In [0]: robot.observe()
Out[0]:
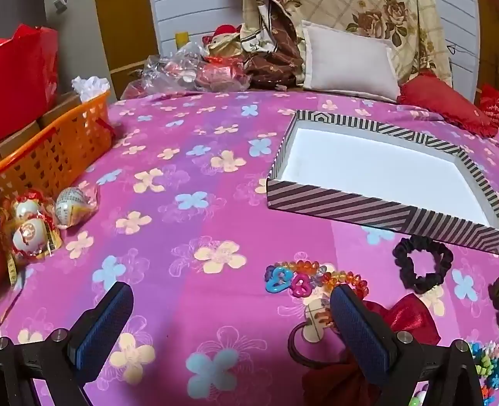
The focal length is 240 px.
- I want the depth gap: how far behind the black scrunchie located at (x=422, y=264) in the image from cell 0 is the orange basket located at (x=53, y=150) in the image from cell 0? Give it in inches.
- 3.8 inches
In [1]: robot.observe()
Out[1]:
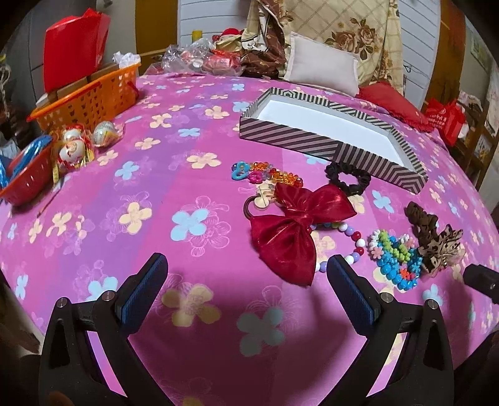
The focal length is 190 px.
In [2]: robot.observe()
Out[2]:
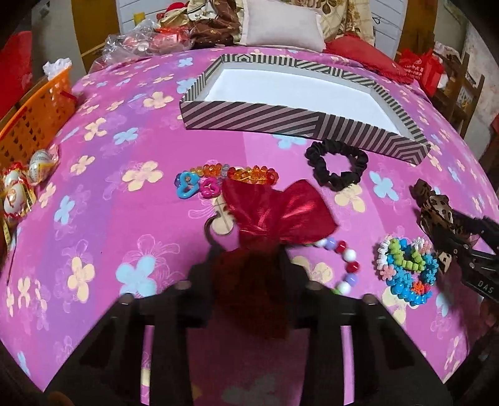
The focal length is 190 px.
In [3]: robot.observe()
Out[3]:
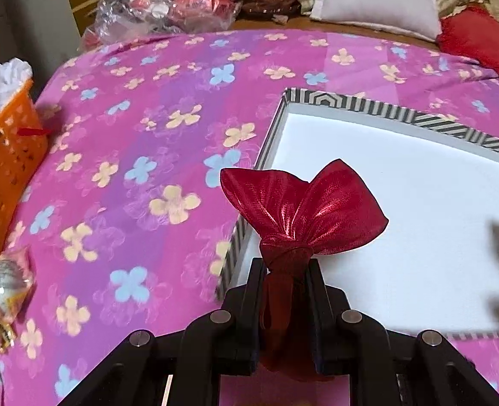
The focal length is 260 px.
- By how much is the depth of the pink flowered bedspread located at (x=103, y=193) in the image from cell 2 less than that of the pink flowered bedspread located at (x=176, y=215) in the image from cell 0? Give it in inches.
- 3.8 inches
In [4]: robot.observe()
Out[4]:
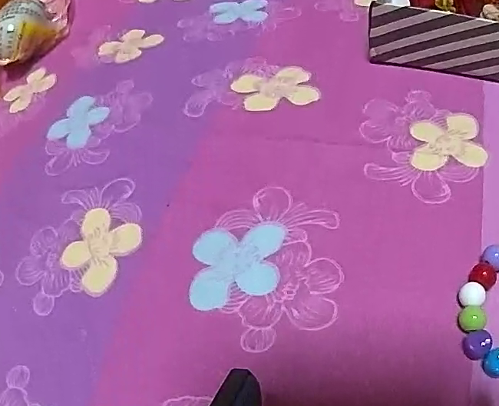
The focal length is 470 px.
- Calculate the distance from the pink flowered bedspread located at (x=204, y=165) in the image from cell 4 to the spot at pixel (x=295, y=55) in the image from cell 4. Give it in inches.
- 3.5 inches
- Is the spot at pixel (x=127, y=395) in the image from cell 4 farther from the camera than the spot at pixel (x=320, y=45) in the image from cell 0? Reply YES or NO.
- NO
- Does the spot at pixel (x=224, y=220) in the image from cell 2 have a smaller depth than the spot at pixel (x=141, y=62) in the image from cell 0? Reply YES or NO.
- YES
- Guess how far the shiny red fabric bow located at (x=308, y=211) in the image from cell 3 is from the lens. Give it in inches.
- 4.6 inches
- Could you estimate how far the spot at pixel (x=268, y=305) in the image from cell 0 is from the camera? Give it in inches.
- 6.6 inches
